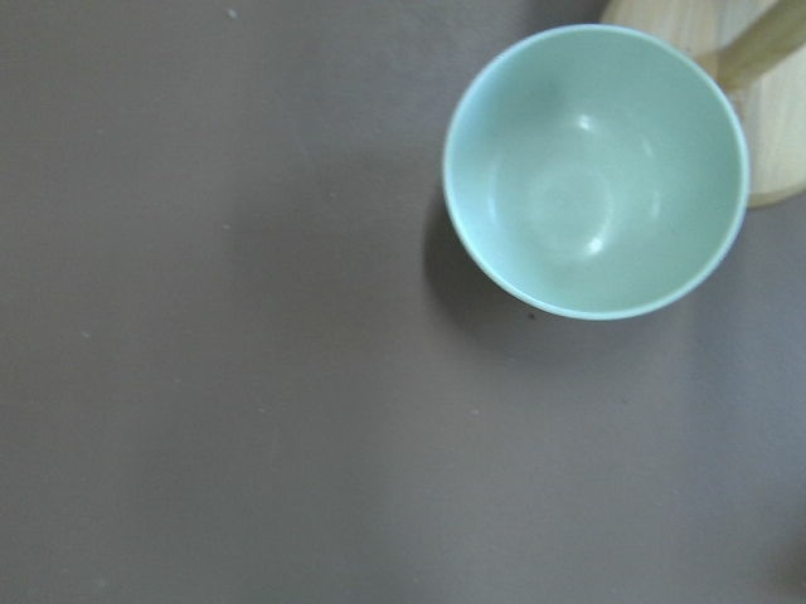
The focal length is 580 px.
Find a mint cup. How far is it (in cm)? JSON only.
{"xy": [597, 169], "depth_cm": 28.9}
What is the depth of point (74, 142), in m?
0.312
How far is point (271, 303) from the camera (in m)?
0.306
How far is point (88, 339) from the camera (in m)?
0.304
